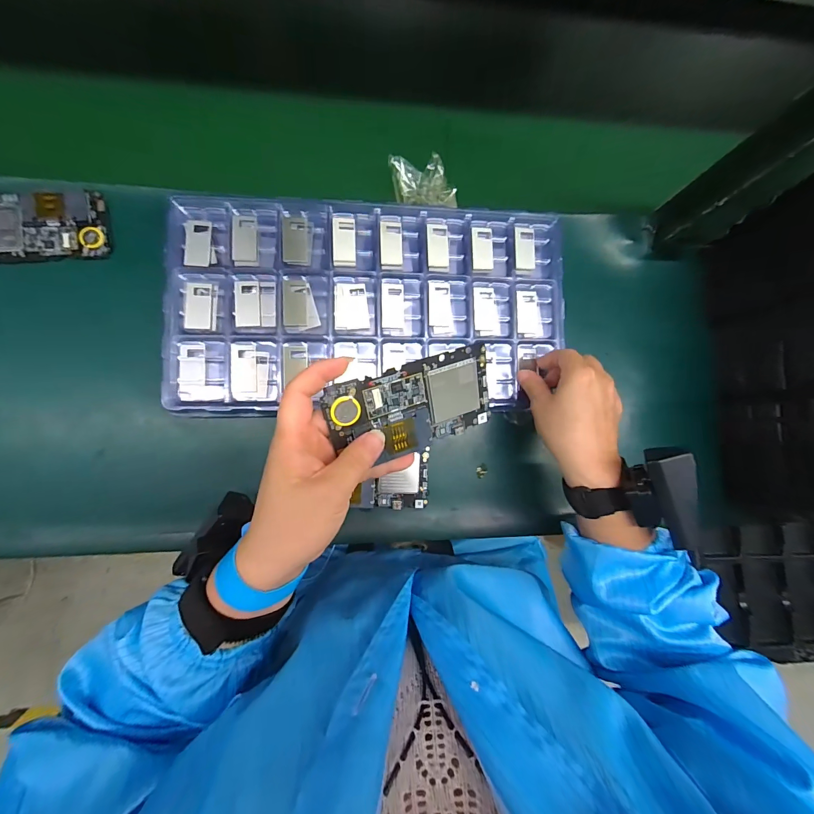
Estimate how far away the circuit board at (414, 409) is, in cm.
26.3
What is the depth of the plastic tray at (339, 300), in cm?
37.3
